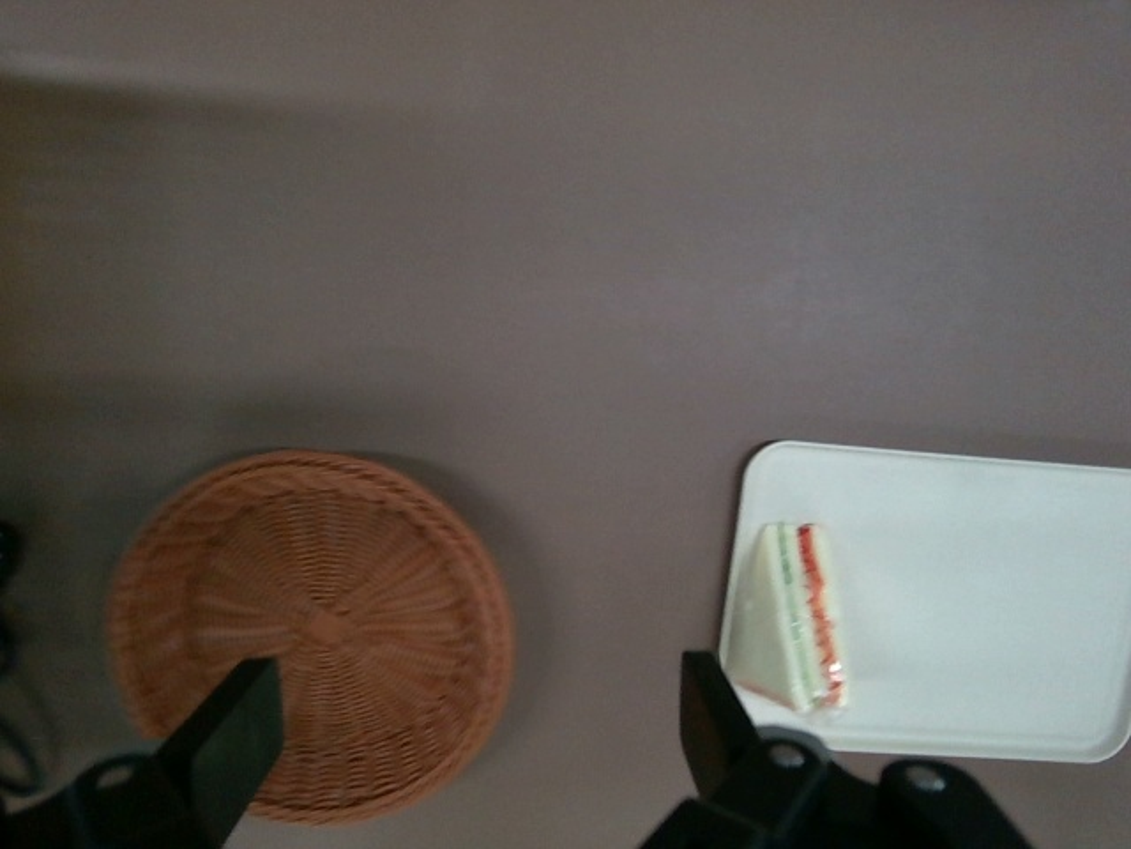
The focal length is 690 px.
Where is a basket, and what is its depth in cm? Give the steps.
Position in the image: (310, 628)
Opposite edges: (155, 517), (476, 751)
Size in pixels = √((476 - 155)² + (751 - 517)²) = 397 px
Actual size ≈ 29.1 cm
Depth = focal length · actual size / size in pixels = 690 · 29.1 / 397 = 50.6 cm
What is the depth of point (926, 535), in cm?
56.6
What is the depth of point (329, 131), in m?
0.494
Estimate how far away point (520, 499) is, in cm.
54.6
